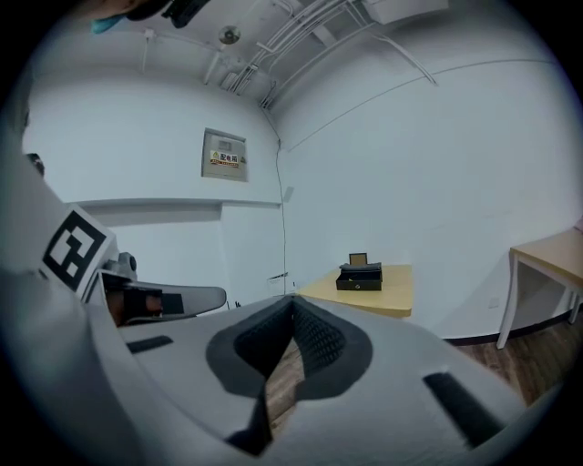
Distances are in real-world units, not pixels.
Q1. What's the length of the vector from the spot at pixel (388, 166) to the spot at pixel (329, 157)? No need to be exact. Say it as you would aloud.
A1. twenty-two inches

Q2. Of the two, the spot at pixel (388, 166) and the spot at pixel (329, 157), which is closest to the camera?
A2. the spot at pixel (388, 166)

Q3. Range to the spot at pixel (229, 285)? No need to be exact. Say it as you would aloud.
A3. forty-three inches

